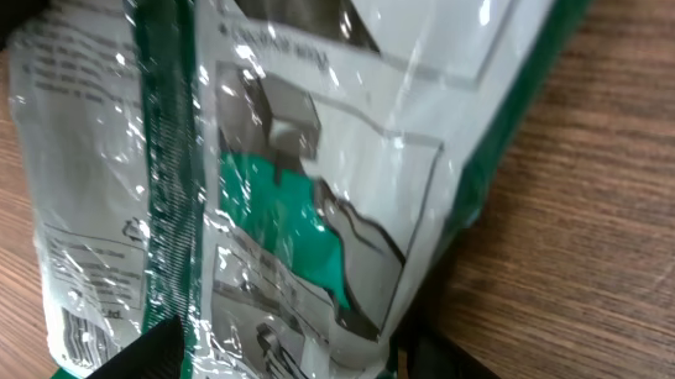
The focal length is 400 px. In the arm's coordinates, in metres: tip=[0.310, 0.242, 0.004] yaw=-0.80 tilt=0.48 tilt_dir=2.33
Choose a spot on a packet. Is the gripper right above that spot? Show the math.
Packet: pixel (256, 201)
Spot straight below the gripper: (296, 337)
Error right in the image ≈ -0.012 m
Error up in the image ≈ 0.032 m
Image right, in the arm's axes = (cos(yaw), sin(yaw)) = (cos(-0.80), sin(-0.80)) = (0.697, -0.717)
Image up, in the arm's axes = (-sin(yaw), cos(yaw)) = (0.717, 0.697)
Move = error right × image right + error up × image up = -0.012 × (0.697, -0.717) + 0.032 × (0.717, 0.697) = (0.015, 0.031) m
Target = tip + move = (0.310, 0.242) + (0.015, 0.031) = (0.325, 0.273) m
Distance to move = √(0.015² + 0.031²) = 0.034 m
Lined up (within 0.02 m)? 0.034 ≥ 0.02, so no
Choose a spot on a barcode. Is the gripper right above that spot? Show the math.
Barcode: pixel (92, 348)
Spot straight below the gripper: (296, 337)
Error right in the image ≈ -0.083 m
Error up in the image ≈ -0.041 m
Image right, in the arm's axes = (cos(yaw), sin(yaw)) = (cos(-0.80), sin(-0.80)) = (0.697, -0.717)
Image up, in the arm's axes = (-sin(yaw), cos(yaw)) = (0.717, 0.697)
Move = error right × image right + error up × image up = -0.083 × (0.697, -0.717) + (-0.041) × (0.717, 0.697) = (-0.087, 0.031) m
Target = tip + move = (0.310, 0.242) + (-0.087, 0.031) = (0.223, 0.273) m
Distance to move = √((-0.087)² + 0.031²) = 0.092 m
Lined up (within 0.02 m)? 0.092 ≥ 0.02, so no
